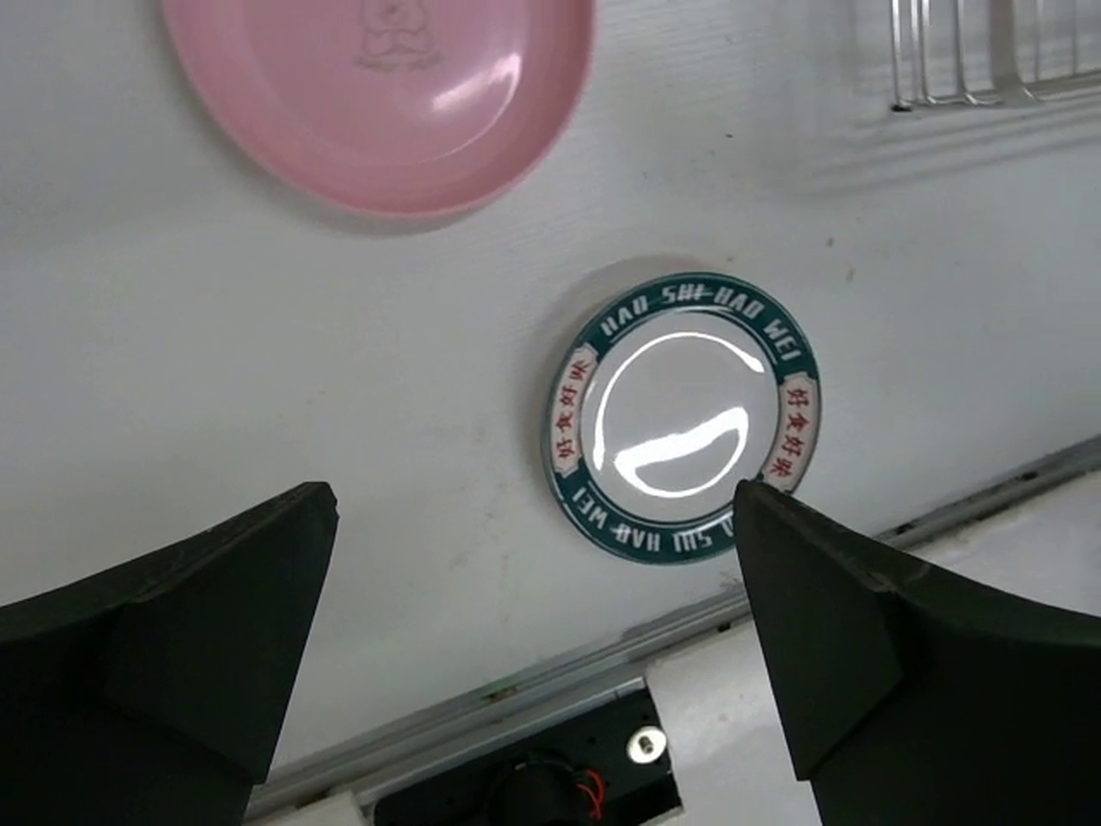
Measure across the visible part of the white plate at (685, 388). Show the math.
Physical size ~ 17.9 cm
Edge pixels: (572, 520), (787, 311)
Size in the image = sqrt((787 - 572)**2 + (520 - 311)**2) = 300 px
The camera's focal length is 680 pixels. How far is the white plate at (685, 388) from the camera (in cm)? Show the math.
Distance = focal length * physical size / size in the image = 680 * 17.9 / 300 = 40.6 cm
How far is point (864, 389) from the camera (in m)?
0.454
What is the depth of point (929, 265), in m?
0.445
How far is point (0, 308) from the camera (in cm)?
32.2
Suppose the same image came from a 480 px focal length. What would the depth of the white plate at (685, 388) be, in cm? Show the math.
Distance = focal length * physical size / size in the image = 480 * 17.9 / 300 = 28.6 cm
